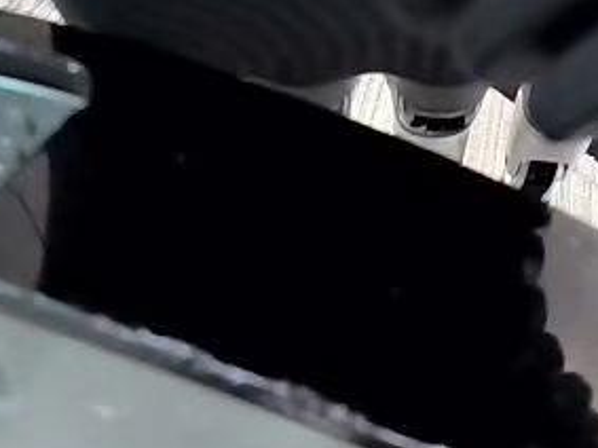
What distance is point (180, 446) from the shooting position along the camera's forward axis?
80 millimetres

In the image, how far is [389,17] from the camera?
0.201ft

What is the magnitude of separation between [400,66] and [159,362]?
3.9 cm

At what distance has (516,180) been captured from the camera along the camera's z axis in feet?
0.369

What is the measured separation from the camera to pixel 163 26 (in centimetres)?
7.1

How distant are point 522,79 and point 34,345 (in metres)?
0.060

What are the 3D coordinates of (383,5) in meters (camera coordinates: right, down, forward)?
(0.008, -0.018, 0.060)

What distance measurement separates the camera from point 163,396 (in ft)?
0.243

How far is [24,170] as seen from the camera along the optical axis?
7.4 cm

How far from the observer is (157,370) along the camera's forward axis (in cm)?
7.1

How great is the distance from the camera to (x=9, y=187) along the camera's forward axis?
74 mm

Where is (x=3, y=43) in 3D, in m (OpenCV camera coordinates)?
(-0.029, -0.017, 0.075)

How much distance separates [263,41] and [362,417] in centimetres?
3.8

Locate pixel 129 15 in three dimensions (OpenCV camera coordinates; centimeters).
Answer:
(-1.6, -2.0, 7.2)

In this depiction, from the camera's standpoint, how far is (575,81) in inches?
2.12
